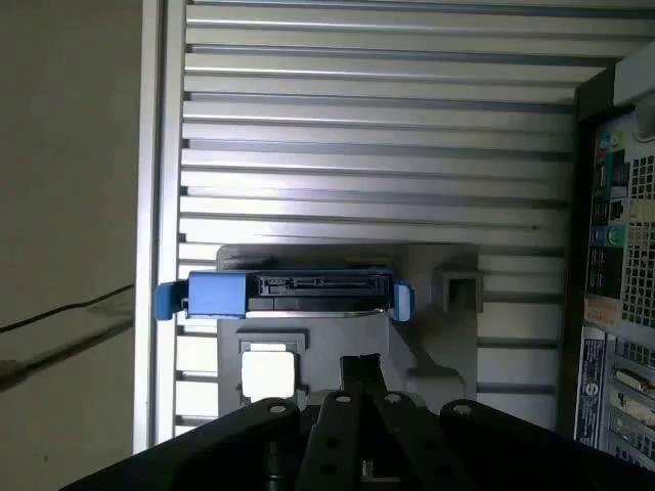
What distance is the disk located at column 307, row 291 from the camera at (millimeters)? approximately 189 millimeters
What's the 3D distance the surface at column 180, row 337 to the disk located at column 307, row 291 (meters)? approximately 0.202 meters
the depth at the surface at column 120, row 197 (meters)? approximately 1.161 meters
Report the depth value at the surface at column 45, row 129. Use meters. approximately 1.164 meters
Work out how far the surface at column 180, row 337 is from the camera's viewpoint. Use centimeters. approximately 34.5 centimeters
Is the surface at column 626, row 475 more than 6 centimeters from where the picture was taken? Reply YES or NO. YES
